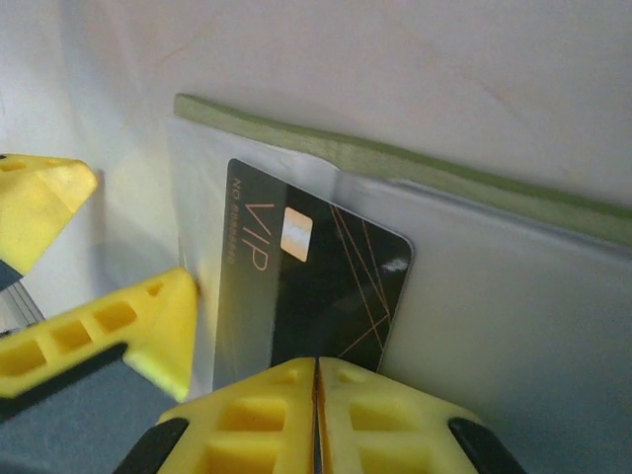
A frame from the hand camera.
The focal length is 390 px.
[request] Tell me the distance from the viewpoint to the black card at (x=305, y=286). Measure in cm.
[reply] 10.3 cm.
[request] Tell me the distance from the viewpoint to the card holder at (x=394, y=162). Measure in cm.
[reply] 8.0 cm.
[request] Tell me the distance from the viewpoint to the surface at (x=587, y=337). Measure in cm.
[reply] 6.3 cm.
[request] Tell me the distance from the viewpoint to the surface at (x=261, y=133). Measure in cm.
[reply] 10.7 cm.
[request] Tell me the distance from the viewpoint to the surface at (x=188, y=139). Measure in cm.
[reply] 13.3 cm.
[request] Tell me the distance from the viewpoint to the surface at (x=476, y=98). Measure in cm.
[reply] 6.8 cm.
